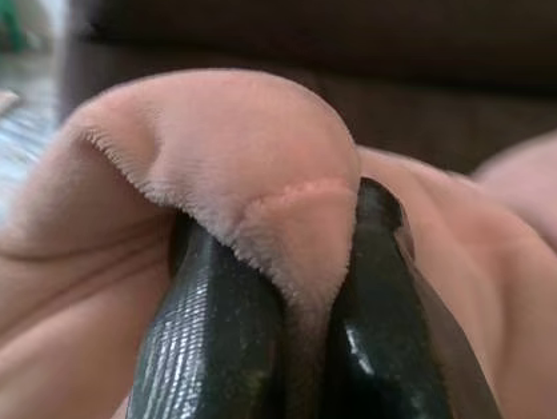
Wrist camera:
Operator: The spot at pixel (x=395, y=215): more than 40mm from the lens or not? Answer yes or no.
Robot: yes
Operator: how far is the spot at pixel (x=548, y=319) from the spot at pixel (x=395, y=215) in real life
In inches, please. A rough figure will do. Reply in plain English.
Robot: Taking depth into account, the spot at pixel (x=395, y=215) and the spot at pixel (x=548, y=319) are 2in apart.
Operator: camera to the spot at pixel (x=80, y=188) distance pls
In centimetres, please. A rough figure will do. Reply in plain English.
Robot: The camera sees the spot at pixel (x=80, y=188) at a depth of 8cm.
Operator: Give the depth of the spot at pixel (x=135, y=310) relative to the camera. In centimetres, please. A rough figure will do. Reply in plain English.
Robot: The spot at pixel (x=135, y=310) is at a depth of 10cm.
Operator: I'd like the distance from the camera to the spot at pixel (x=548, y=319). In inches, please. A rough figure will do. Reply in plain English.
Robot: The distance from the camera to the spot at pixel (x=548, y=319) is 4in.
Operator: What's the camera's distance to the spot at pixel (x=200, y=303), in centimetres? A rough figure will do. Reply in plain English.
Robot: From where the picture was taken, the spot at pixel (x=200, y=303) is about 6cm away.
